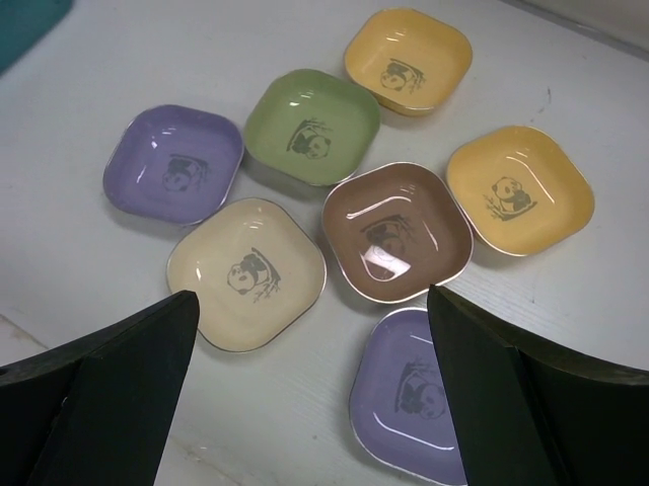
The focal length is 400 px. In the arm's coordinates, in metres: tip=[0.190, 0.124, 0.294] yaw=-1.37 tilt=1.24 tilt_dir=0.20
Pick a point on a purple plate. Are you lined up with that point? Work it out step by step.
Purple plate: pixel (172, 167)
Going straight down, the gripper lands at: (322, 363)
Error right in the image: about -0.177 m
Error up in the image: about 0.227 m
Image right, in the arm's axes = (cos(yaw), sin(yaw)) = (cos(-1.37), sin(-1.37)) = (0.199, -0.980)
Image up, in the arm's axes = (-sin(yaw), cos(yaw)) = (0.980, 0.199)
Move = error right * image right + error up * image up = -0.177 * (0.199, -0.980) + 0.227 * (0.980, 0.199) = (0.187, 0.219) m
New position = tip + move = (0.190, 0.124) + (0.187, 0.219) = (0.377, 0.343) m
Length of the move = sqrt(0.187^2 + 0.219^2) = 0.288 m
Lined up (within 0.02 m)? 0.288 >= 0.02, so no
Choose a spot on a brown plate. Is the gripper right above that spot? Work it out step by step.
Brown plate: pixel (398, 230)
Going straight down, the gripper lands at: (322, 363)
Error right in the image: about 0.086 m
Error up in the image: about 0.142 m
Image right, in the arm's axes = (cos(yaw), sin(yaw)) = (cos(-1.37), sin(-1.37)) = (0.199, -0.980)
Image up, in the arm's axes = (-sin(yaw), cos(yaw)) = (0.980, 0.199)
Move = error right * image right + error up * image up = 0.086 * (0.199, -0.980) + 0.142 * (0.980, 0.199) = (0.156, -0.056) m
New position = tip + move = (0.190, 0.124) + (0.156, -0.056) = (0.346, 0.068) m
Length of the move = sqrt(0.156^2 + (-0.056)^2) = 0.166 m
Lined up (within 0.02 m)? 0.166 >= 0.02, so no
